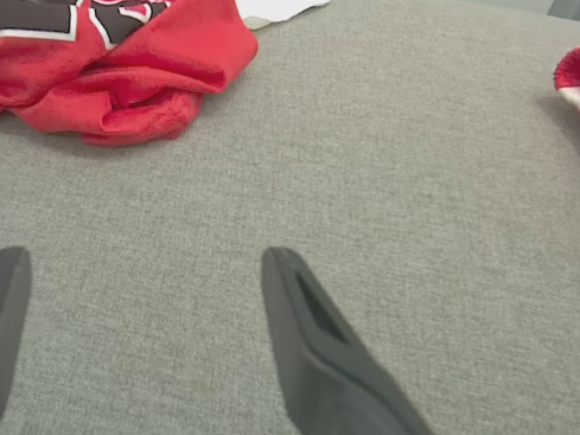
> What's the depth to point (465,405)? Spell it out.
Eight inches.
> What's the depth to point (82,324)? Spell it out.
Eight inches.
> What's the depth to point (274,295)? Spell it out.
Four inches.
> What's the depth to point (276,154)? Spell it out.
Eleven inches.
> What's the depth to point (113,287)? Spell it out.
Eight inches.
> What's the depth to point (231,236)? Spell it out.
Nine inches.
